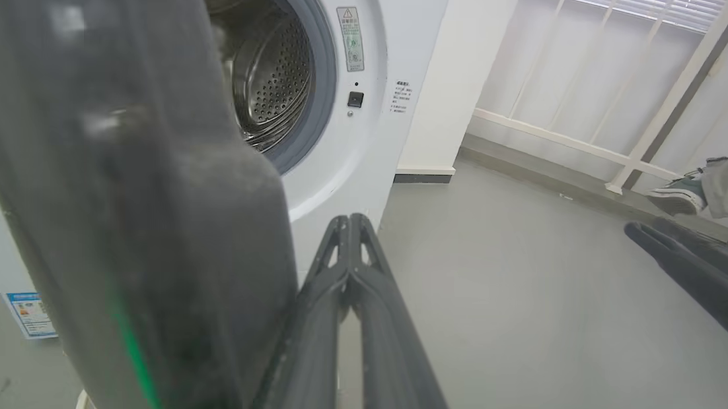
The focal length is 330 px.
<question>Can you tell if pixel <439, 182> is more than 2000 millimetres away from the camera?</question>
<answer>No</answer>
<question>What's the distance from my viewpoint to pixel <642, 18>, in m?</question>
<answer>1.459 metres</answer>
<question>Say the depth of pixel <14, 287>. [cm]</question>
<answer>45.0 centimetres</answer>
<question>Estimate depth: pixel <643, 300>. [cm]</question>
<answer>103.0 centimetres</answer>
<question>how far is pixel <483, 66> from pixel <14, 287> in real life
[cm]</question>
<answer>139.0 centimetres</answer>
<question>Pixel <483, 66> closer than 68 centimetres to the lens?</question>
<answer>No</answer>
